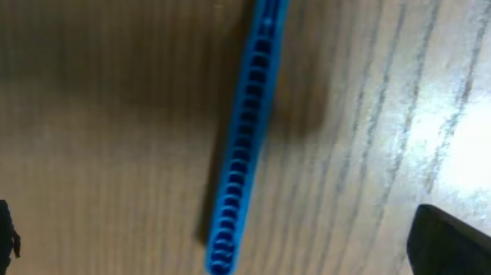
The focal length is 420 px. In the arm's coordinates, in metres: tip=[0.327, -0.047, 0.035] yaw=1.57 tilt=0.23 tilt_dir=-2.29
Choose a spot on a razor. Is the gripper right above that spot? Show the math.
Razor: pixel (255, 113)
Spot straight below the gripper: (227, 160)
Offset right in the picture ≈ 0.008 m
Offset up in the picture ≈ 0.017 m
Picture right, in the arm's axes = (cos(yaw), sin(yaw)) = (cos(1.57), sin(1.57)) = (0.001, 1.000)
Picture up, in the arm's axes = (-sin(yaw), cos(yaw)) = (-1.000, 0.001)
Move = offset right · picture right + offset up · picture up = 0.008 · (0.001, 1.000) + 0.017 · (-1.000, 0.001) = (-0.017, 0.008) m
Target = tip + move = (0.327, -0.047) + (-0.017, 0.008) = (0.310, -0.039) m
Length of the move = √((-0.017)² + 0.008²) = 0.019 m
Lined up (within 0.02 m)? 0.019 < 0.02, so yes
